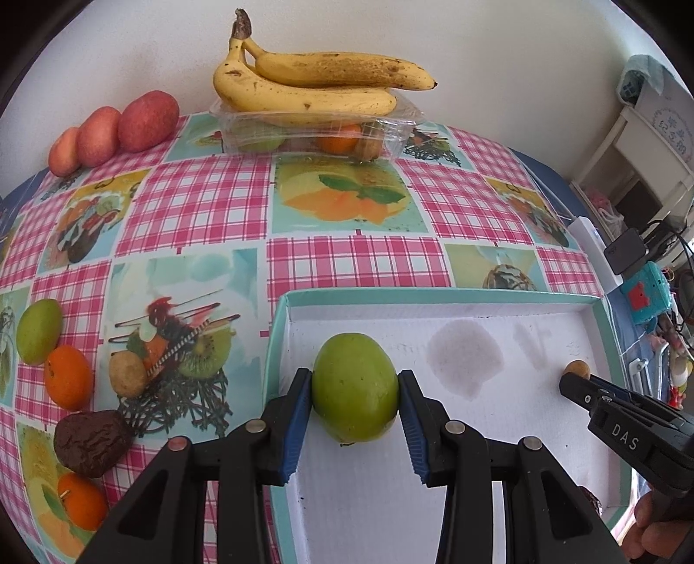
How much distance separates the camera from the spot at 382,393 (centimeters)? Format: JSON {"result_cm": 9.6}
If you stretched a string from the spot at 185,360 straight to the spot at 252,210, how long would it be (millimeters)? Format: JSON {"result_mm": 109}
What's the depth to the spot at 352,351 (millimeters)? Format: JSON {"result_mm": 105}
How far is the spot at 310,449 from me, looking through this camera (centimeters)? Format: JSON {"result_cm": 11.1}
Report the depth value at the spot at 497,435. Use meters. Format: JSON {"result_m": 0.125}
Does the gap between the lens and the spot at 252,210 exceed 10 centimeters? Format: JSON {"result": true}
